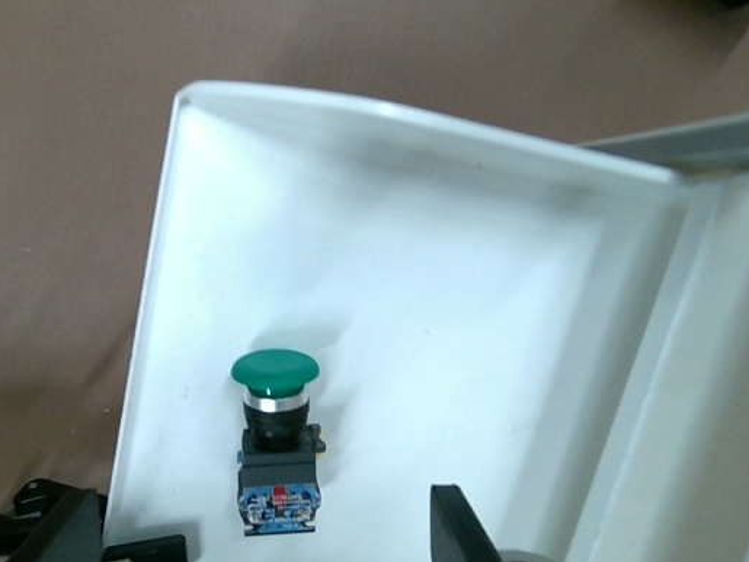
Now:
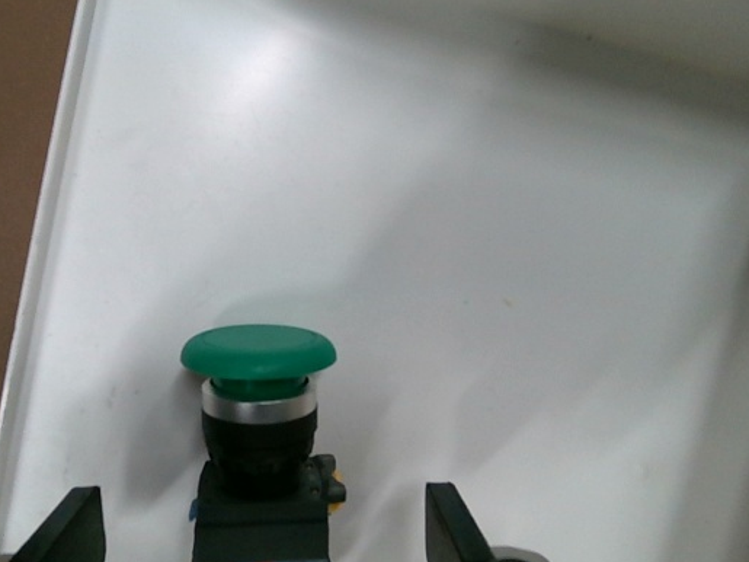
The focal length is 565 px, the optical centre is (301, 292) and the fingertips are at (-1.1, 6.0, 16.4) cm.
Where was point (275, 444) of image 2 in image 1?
[285, 422]
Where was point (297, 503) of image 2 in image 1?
[298, 453]
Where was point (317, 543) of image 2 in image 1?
[310, 475]
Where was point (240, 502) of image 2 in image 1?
[266, 453]
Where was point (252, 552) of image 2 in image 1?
[273, 480]
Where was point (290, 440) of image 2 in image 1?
[293, 419]
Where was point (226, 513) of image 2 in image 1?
[258, 459]
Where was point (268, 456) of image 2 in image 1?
[281, 428]
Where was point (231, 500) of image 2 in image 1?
[261, 451]
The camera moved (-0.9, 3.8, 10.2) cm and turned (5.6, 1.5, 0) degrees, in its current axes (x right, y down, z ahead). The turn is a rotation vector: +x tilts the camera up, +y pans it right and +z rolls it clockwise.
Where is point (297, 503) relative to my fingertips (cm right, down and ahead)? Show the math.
Same point in image 1: (298, 453)
Lens distortion: small, but the shift is too small to rely on once the turn is undone
Depth ≈ 15.9 cm
Right of the camera = (x − centre x) × depth / focal length = (297 − 301) × 15.9 / 565 = -0.1 cm
Down from the camera = (y − centre y) × depth / focal length = (503 − 292) × 15.9 / 565 = 5.9 cm
From the fingertips = (right, down, depth) − fingertips = (-0.1, 5.9, 15.9) − (-1.1, 6.0, 16.4) = (1.0, -0.1, -0.5) cm
Is that point where the fingertips would close? yes
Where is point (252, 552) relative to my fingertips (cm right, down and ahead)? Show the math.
Same point in image 1: (273, 480)
Lens distortion: small, but the shift is too small to rely on once the turn is undone
Depth ≈ 15.1 cm
Right of the camera = (x − centre x) × depth / focal length = (252 − 301) × 15.1 / 565 = -1.3 cm
Down from the camera = (y − centre y) × depth / focal length = (552 − 292) × 15.1 / 565 = 6.9 cm
From the fingertips = (right, down, depth) − fingertips = (-1.3, 6.9, 15.1) − (-1.1, 6.0, 16.4) = (-0.2, 0.9, -1.3) cm
Is that point where the fingertips would close? yes
